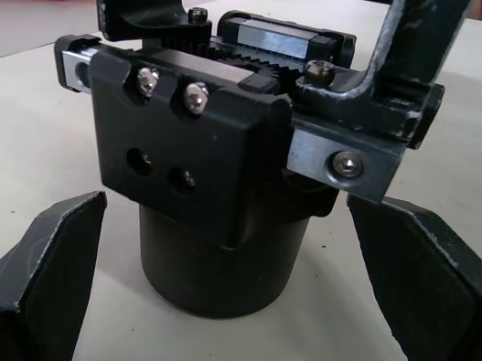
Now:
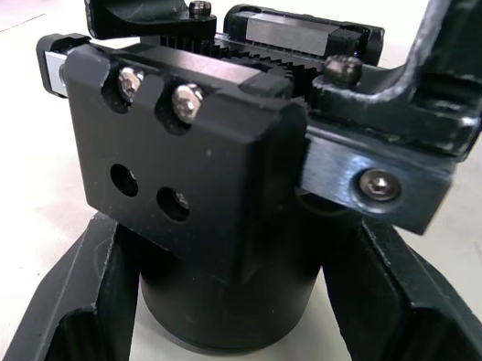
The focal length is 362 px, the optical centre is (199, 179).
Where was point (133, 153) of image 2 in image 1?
moved
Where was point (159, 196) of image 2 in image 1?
moved
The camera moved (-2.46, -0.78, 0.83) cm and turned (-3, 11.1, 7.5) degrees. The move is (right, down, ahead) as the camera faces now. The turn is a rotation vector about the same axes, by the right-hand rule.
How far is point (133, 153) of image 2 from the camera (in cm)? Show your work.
Match in image 1: it moved, so can't triangulate
Estimated depth: about 5.7 cm
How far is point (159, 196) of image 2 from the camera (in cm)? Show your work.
Match in image 1: it moved, so can't triangulate
Estimated depth: about 5.8 cm
